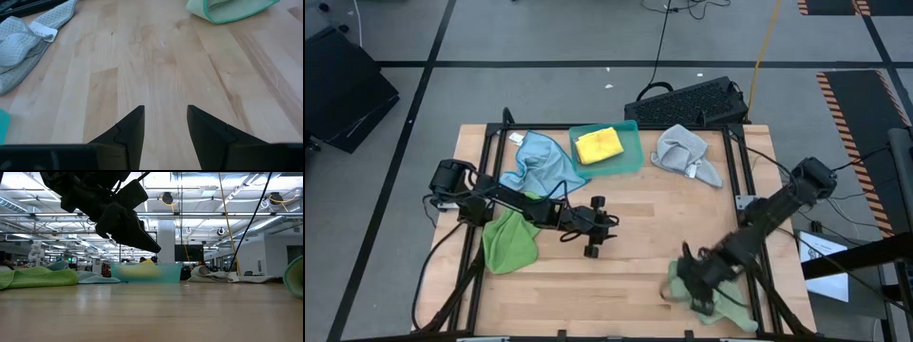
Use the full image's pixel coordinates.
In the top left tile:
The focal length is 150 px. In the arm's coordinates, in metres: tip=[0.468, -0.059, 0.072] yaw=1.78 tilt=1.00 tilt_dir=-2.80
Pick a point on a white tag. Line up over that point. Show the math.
White tag: pixel (42, 32)
Spot straight below the gripper: (175, 143)
Offset right in the image ≈ -0.268 m
Offset up in the image ≈ 0.242 m
Image right, in the arm's axes = (cos(yaw), sin(yaw)) = (cos(1.78), sin(1.78)) = (-0.208, 0.978)
Image up, in the arm's axes = (-sin(yaw), cos(yaw)) = (-0.978, -0.208)
Move = offset right × image right + offset up × image up = -0.268 × (-0.208, 0.978) + 0.242 × (-0.978, -0.208) = (-0.181, -0.312) m
Target = tip + move = (0.468, -0.059) + (-0.181, -0.312) = (0.287, -0.371) m
Distance to move = √((-0.181)² + (-0.312)²) = 0.361 m
Lined up already (within 0.02 m)? 0.361 ≥ 0.02, so no
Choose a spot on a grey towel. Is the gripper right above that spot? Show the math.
Grey towel: pixel (19, 47)
Spot straight below the gripper: (175, 143)
Offset right in the image ≈ -0.282 m
Offset up in the image ≈ 0.185 m
Image right, in the arm's axes = (cos(yaw), sin(yaw)) = (cos(1.78), sin(1.78)) = (-0.208, 0.978)
Image up, in the arm's axes = (-sin(yaw), cos(yaw)) = (-0.978, -0.208)
Move = offset right × image right + offset up × image up = -0.282 × (-0.208, 0.978) + 0.185 × (-0.978, -0.208) = (-0.122, -0.314) m
Target = tip + move = (0.468, -0.059) + (-0.122, -0.314) = (0.346, -0.373) m
Distance to move = √((-0.122)² + (-0.314)²) = 0.337 m
Lined up (within 0.02 m)? 0.337 ≥ 0.02, so no
